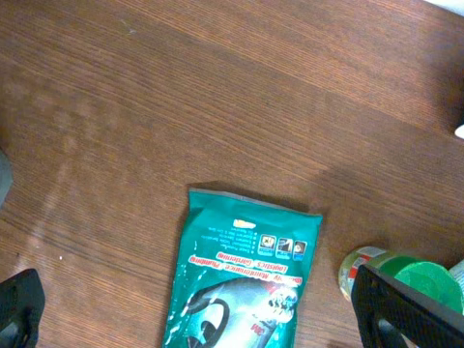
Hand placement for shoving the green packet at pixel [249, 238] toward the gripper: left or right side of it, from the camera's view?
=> right
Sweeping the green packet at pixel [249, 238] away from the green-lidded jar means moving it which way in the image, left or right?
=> left
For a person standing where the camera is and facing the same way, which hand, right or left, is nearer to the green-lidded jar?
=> right
